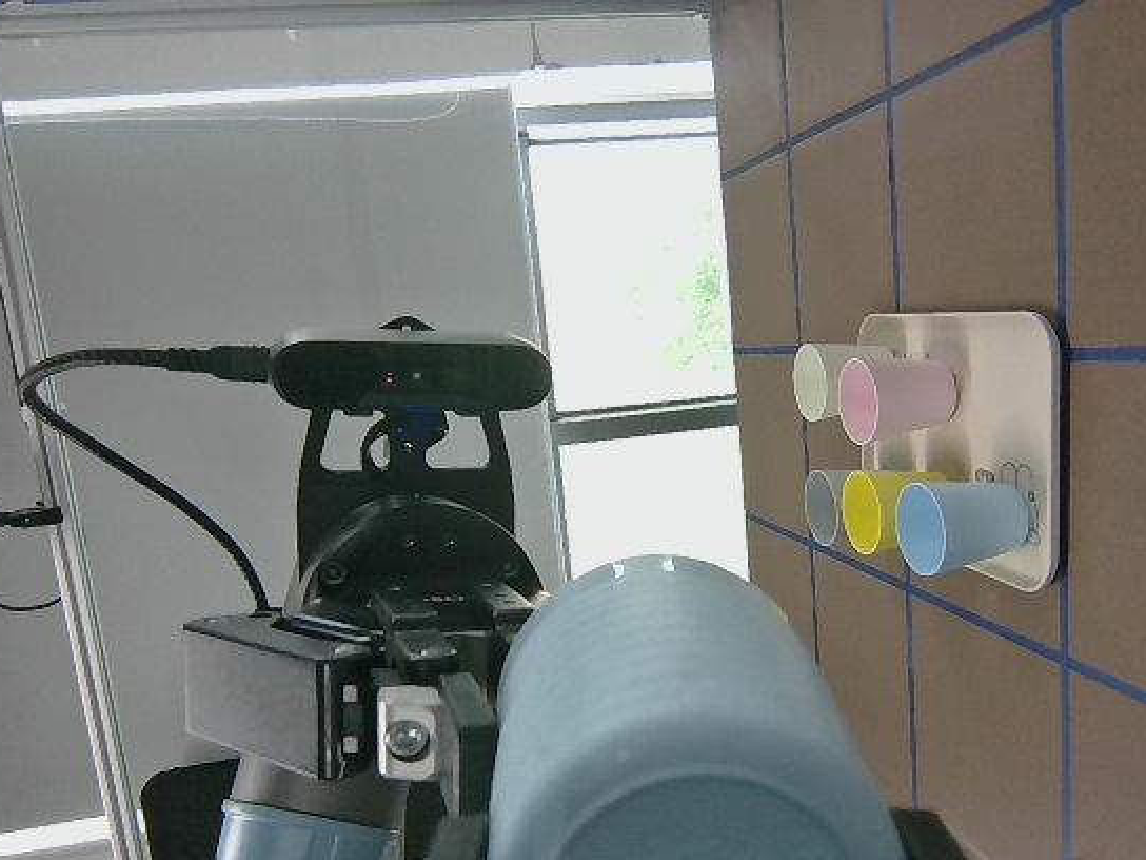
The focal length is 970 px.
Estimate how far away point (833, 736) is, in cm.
13.2
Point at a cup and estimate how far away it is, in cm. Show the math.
Location: (957, 525)
Edges: (898, 529), (1029, 529)
Apparent span = 1029 - 898 = 131 px
True span ≈ 10.1 cm
Distance from the camera = focal length · true span / apparent span = 970 · 10.1 / 131 = 74.8 cm
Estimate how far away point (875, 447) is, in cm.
100.9
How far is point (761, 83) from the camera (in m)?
1.189
